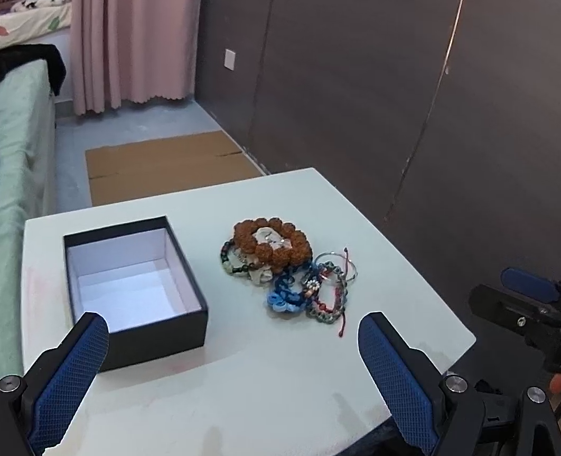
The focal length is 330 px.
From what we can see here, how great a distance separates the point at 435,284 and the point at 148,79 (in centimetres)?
164.7

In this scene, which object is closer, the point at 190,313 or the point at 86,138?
the point at 190,313

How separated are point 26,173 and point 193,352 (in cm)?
45.7

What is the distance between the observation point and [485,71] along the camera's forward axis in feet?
1.692

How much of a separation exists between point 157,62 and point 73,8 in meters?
0.560

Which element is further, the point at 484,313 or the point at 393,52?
the point at 393,52

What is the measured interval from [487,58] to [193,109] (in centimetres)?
156.9

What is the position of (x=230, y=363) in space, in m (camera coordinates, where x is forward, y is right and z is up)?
(0.264, -0.041, -0.118)

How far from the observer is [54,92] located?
109.9cm

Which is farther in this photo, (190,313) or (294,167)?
(294,167)

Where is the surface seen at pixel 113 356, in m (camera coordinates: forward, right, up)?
(0.215, -0.126, -0.102)

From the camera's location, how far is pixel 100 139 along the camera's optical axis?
1.324m

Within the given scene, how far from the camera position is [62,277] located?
280mm

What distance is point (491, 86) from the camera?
0.518 meters

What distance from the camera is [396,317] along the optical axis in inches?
13.24

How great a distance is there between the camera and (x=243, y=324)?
0.979 feet

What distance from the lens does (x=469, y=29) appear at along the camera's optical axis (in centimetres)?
50.8

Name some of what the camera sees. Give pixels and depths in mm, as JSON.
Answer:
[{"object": "open black box", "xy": [133, 285], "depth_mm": 298}, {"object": "dark panel wall", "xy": [414, 67], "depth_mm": 661}, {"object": "white table", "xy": [228, 411], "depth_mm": 229}]
